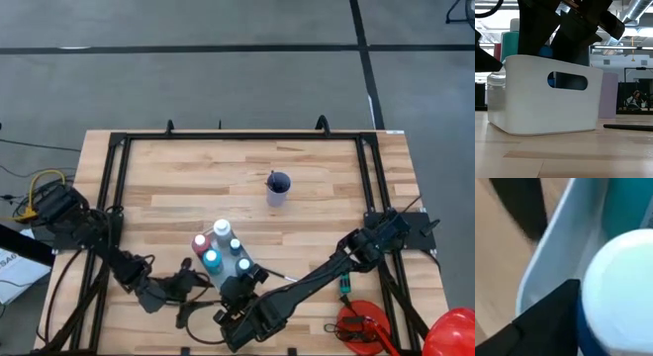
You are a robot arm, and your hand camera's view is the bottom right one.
The spot at (635, 330) and the spot at (583, 187): which of them is farther from the lens? Answer in a sentence. -> Of the spot at (635, 330) and the spot at (583, 187), the more remote from the camera is the spot at (583, 187).
Now determine: the spot at (543, 220) or the blue white-capped bottle near (650, 304), which is farther from the camera? Answer in a sentence. -> In this photo, of the spot at (543, 220) and the blue white-capped bottle near (650, 304), the more distant one is the spot at (543, 220).
Is it the case that the spot at (589, 322) lies farther from the camera than the spot at (611, 212)? -> no
How much is the distance from the spot at (611, 212) to the spot at (635, 330) (inches)? Answer in a sentence. -> Going straight from the spot at (611, 212) to the spot at (635, 330) covers 4.4in.
I want to know how far the blue white-capped bottle near (650, 304) is from the spot at (543, 220). Report lengths in inches. Answer in a sentence. -> The distance from the blue white-capped bottle near (650, 304) to the spot at (543, 220) is 2.6in.
Tell me the distance from the viewpoint to the spot at (648, 282). Report lengths in inches. Answer in a sentence. -> The estimated depth of the spot at (648, 282) from the camera is 2.6in.
Please tell me the depth of the spot at (498, 347) as seen from the camera. Report lengths in inches. Answer in a sentence. -> From where the picture was taken, the spot at (498, 347) is about 2.7in away.
